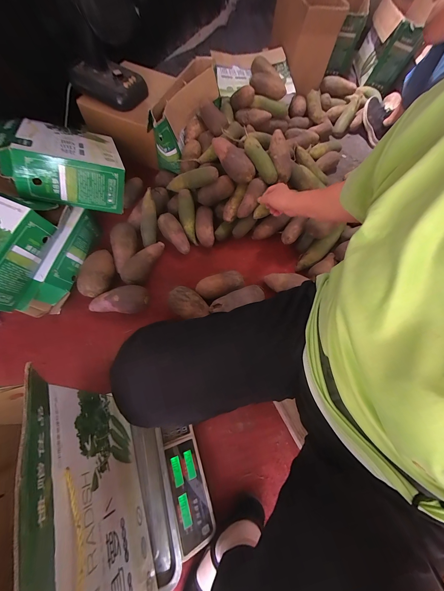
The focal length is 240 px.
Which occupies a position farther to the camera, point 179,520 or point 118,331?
point 118,331

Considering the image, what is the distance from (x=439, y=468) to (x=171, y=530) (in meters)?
0.49

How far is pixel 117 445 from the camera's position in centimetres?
42.2

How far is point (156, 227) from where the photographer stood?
0.81m

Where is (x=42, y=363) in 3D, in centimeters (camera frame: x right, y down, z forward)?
(-49.7, 19.0, 65.8)

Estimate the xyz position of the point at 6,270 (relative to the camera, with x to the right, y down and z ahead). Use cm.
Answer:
(-52.9, -6.2, 58.3)

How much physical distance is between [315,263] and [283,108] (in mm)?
811

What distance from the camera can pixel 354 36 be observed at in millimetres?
1238

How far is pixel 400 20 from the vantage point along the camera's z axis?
1101 mm

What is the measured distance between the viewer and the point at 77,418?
351 mm

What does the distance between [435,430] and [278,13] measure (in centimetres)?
185.9

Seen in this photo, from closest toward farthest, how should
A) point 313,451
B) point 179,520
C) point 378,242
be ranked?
point 378,242 → point 313,451 → point 179,520

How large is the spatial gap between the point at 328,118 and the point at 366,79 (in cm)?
43.0

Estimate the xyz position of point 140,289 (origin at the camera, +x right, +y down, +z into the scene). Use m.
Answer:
(-0.242, -0.019, 0.706)

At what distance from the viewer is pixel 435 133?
0.21 metres

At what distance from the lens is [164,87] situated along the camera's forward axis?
105.6 centimetres

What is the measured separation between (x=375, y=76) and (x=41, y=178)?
1651 millimetres

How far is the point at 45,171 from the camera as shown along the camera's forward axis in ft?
2.00

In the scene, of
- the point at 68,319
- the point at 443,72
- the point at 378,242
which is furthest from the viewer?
the point at 443,72

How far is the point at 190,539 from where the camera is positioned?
0.47 metres

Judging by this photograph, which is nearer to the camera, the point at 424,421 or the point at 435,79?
the point at 424,421

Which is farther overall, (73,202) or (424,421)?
(73,202)

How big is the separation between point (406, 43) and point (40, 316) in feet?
6.51
